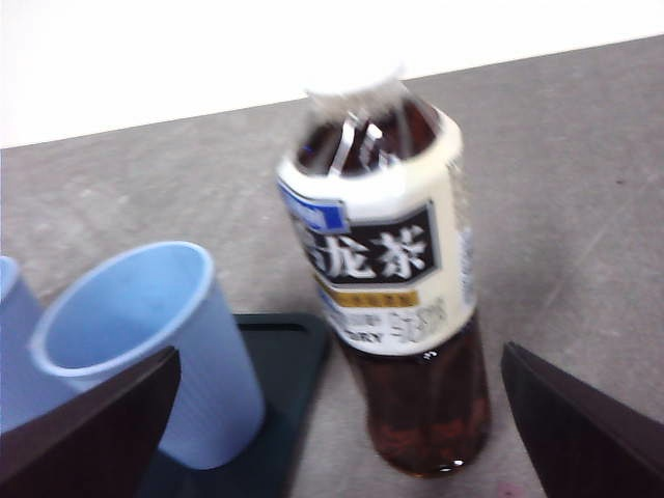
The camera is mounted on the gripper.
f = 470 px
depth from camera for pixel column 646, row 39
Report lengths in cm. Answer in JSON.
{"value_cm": 53.9}

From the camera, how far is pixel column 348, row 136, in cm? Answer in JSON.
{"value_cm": 12.4}

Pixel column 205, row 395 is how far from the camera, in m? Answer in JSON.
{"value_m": 0.220}

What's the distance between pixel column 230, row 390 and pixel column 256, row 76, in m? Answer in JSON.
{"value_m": 0.525}

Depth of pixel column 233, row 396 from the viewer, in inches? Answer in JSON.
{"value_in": 9.3}

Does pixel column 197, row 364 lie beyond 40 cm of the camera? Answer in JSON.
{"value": false}

